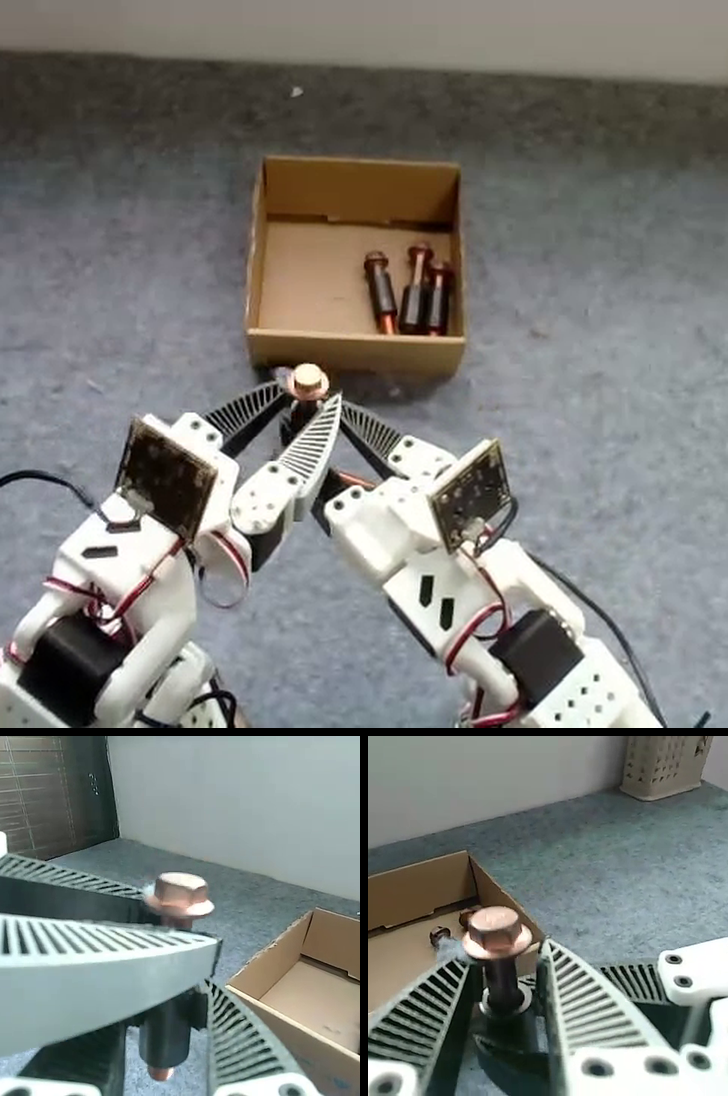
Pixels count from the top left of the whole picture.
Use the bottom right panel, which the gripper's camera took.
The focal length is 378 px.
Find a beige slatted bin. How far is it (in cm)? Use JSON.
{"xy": [668, 743], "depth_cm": 58.4}
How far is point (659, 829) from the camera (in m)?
0.550
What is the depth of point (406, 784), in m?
0.483
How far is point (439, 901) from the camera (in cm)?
38.5
